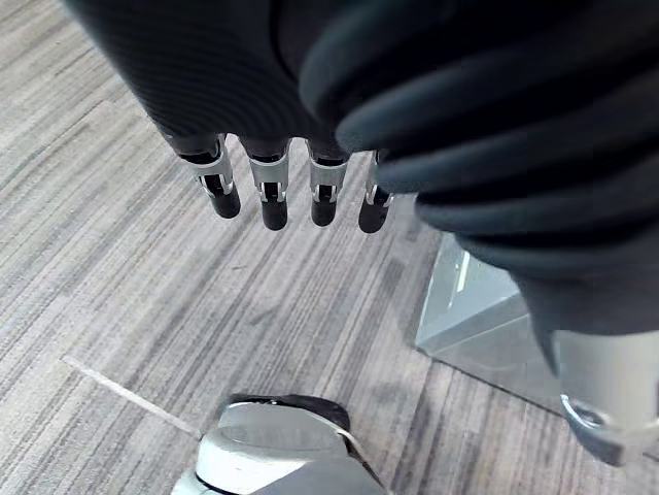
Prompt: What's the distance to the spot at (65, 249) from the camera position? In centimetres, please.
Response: ~53.3 cm

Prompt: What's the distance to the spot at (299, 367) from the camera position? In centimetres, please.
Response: ~48.6 cm

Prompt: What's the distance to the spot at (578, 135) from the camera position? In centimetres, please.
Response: ~6.8 cm

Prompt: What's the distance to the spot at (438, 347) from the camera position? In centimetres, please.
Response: ~48.1 cm

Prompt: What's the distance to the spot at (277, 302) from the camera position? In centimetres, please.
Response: ~52.6 cm

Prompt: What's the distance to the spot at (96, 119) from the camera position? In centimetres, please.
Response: ~65.5 cm

